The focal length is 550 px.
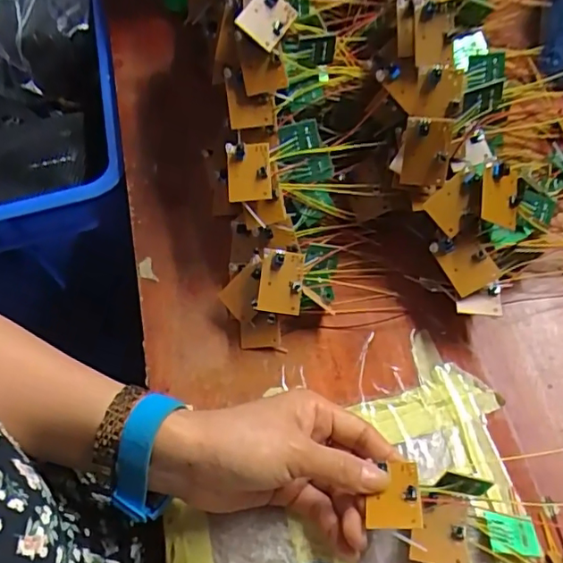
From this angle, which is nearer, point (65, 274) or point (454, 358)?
point (454, 358)

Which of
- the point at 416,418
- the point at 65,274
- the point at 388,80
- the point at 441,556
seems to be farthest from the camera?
the point at 65,274

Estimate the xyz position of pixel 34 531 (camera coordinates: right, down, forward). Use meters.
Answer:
(-0.105, 0.106, 0.231)

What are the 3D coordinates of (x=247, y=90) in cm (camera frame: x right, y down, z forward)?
(-2.7, -14.9, 42.5)

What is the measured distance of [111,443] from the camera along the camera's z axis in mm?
306

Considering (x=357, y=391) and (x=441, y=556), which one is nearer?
(x=441, y=556)

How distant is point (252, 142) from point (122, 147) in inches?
7.55

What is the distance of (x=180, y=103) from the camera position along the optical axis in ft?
2.05

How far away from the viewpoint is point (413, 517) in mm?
296

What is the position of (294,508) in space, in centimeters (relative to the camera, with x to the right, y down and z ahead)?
(0.8, 14.1, 34.0)

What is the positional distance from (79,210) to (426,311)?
1.229 ft

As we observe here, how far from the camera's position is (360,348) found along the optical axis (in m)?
0.40

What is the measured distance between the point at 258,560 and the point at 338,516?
57mm

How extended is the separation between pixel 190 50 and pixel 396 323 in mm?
381

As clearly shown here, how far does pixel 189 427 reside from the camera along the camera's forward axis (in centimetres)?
30.3

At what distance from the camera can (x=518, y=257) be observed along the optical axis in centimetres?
40.3

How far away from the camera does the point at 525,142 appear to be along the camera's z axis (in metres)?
0.48

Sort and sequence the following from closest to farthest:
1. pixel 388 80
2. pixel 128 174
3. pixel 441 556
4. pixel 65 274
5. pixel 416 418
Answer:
pixel 441 556, pixel 416 418, pixel 388 80, pixel 128 174, pixel 65 274

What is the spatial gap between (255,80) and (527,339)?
28.3 cm

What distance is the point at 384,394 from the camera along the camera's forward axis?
1.260 feet

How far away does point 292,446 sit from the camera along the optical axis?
295mm

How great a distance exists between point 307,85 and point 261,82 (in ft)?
0.15

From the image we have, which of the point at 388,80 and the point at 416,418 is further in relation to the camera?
the point at 388,80
